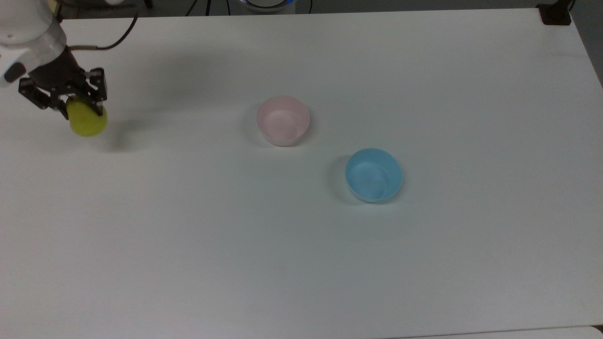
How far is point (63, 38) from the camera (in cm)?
64.2
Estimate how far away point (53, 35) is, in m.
0.61
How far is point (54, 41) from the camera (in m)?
0.62
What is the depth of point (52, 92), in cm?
71.3
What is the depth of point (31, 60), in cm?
60.9
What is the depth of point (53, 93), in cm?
72.0
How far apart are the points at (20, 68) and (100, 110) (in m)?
0.20
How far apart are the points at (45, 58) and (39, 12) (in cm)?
7.0
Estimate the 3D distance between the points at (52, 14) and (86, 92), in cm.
16.1
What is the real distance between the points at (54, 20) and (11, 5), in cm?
7.5
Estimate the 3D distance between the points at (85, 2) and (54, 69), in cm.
14.8
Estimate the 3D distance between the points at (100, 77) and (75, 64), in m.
0.04
